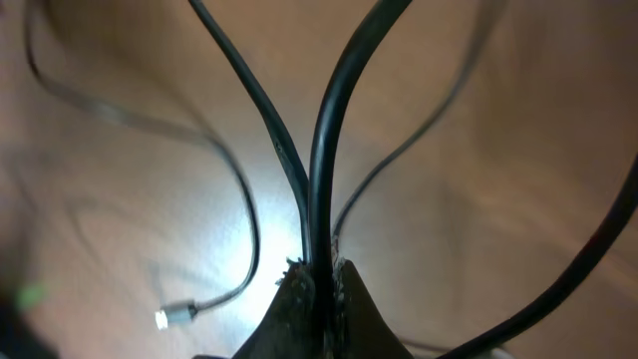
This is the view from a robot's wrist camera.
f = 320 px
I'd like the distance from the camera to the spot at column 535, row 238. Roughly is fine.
Roughly 0.24 m.

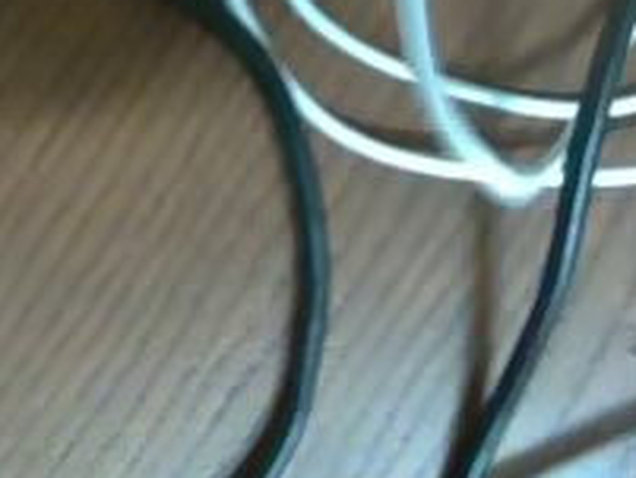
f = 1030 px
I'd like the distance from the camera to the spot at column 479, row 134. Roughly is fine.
Roughly 0.19 m.

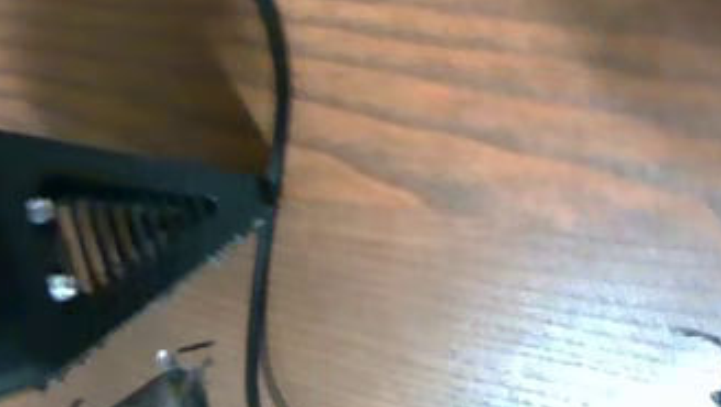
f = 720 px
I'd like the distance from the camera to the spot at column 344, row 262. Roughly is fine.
Roughly 0.22 m.

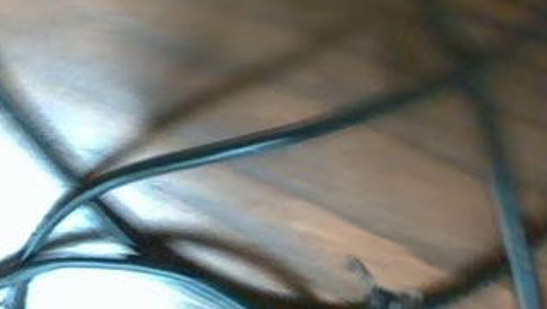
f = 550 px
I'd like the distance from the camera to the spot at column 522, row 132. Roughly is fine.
Roughly 0.15 m.

